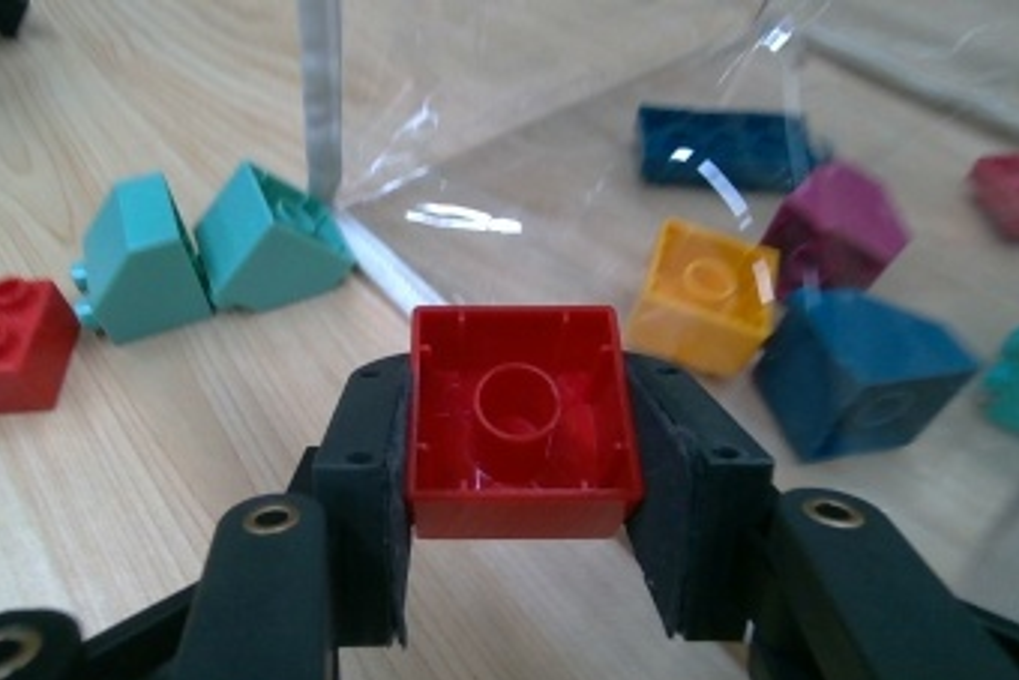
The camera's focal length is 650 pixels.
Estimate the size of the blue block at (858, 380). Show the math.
Actual size ≈ 4.4 cm
Opposite edges: (789, 315), (916, 434)
Size in pixels = √((916 - 789)² + (434 - 315)²) = 174 px
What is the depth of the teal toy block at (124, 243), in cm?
17.7
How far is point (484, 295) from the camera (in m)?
0.201
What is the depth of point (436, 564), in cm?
14.9
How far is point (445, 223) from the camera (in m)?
0.221
